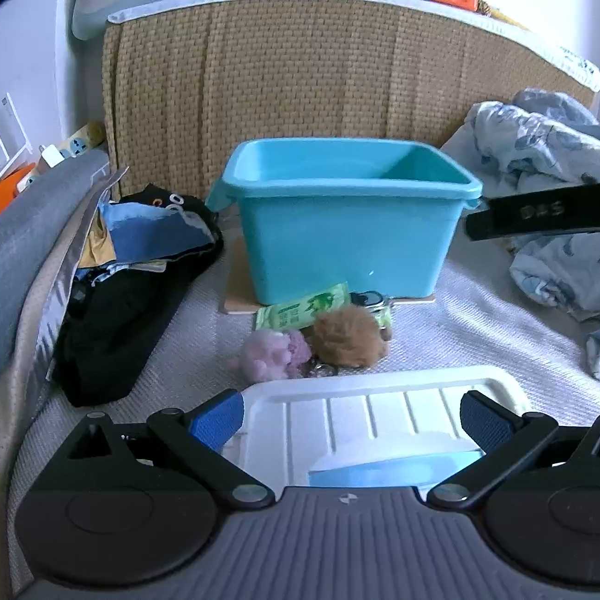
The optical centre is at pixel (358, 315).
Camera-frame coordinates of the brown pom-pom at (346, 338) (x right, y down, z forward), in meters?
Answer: (-0.004, 0.026, 0.297)
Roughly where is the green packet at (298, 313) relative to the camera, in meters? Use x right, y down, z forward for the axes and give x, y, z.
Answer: (-0.054, 0.005, 0.347)
